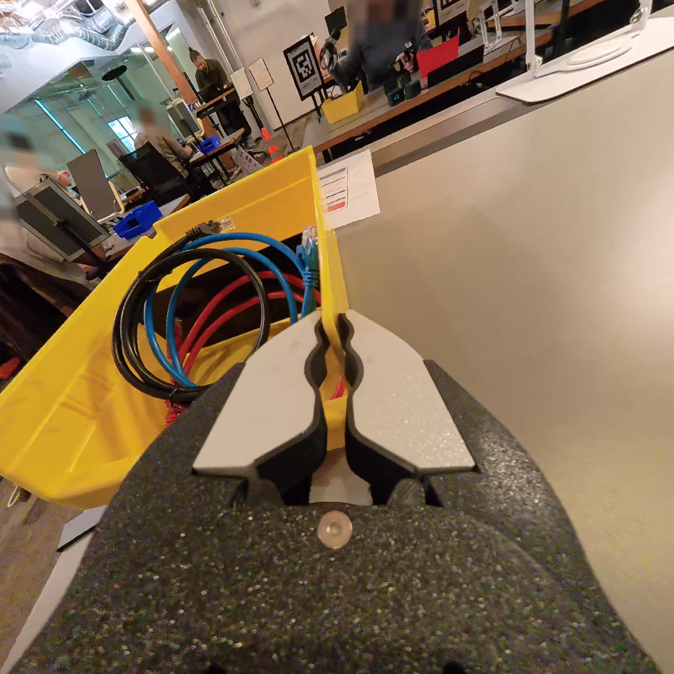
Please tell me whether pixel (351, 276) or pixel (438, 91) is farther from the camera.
pixel (438, 91)
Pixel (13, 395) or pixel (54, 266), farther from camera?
pixel (54, 266)
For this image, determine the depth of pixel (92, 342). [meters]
0.220
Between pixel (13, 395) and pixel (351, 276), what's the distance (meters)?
0.265
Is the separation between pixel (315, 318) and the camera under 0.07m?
no
